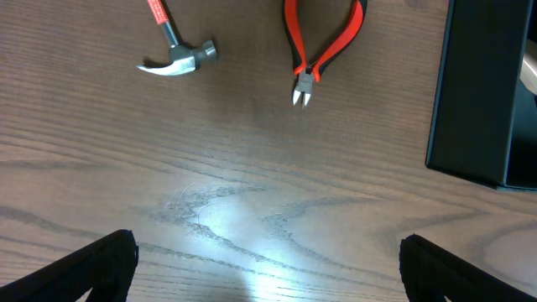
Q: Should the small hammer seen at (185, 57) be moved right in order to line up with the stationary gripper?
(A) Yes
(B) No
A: (A) Yes
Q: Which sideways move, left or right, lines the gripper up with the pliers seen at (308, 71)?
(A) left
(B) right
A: (B) right
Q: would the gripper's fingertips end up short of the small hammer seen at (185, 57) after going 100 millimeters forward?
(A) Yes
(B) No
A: (A) Yes
